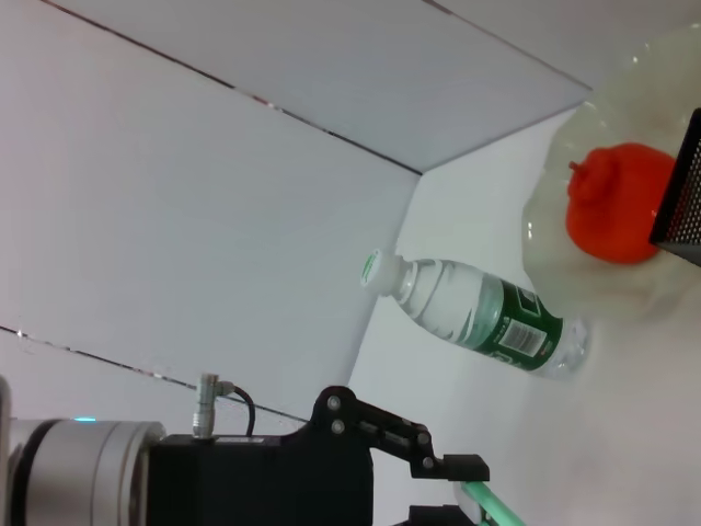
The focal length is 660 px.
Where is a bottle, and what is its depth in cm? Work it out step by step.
Position in the image: (473, 309)
Opposite edges: (364, 264), (585, 355)
Apparent span = √((585 - 364)² + (355 - 264)²) = 239 px
Physical span ≈ 18.2 cm
Depth = focal length · physical span / apparent span = 660 · 18.2 / 239 = 50.3 cm
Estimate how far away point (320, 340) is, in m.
0.957
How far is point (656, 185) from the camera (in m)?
0.454
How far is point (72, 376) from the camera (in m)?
0.851
